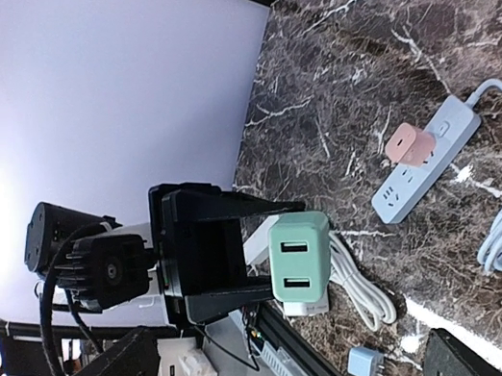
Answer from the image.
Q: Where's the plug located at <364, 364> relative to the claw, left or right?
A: Right.
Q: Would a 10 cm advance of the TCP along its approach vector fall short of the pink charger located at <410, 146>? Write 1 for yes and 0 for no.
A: 1
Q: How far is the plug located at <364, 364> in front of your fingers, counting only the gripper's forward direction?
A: 7.3 in.
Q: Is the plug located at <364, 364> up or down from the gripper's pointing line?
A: Down.
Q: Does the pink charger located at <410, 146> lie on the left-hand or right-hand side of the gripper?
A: Right.
